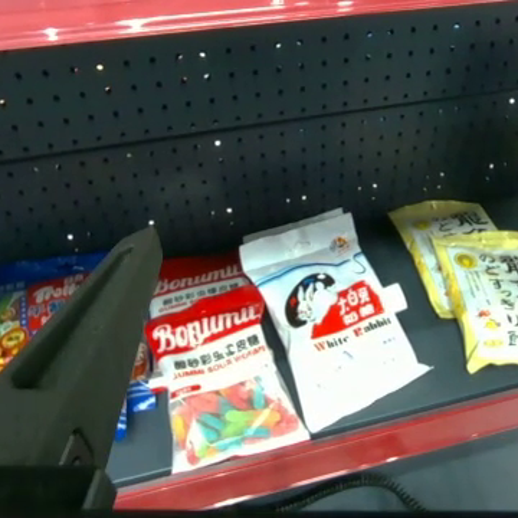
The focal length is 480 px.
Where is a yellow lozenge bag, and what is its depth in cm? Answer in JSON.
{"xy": [494, 301], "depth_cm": 52.6}
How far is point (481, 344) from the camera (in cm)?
49.6
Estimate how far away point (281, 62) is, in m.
0.491
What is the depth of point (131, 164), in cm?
52.2
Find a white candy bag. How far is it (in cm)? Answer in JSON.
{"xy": [354, 361], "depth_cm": 47.6}
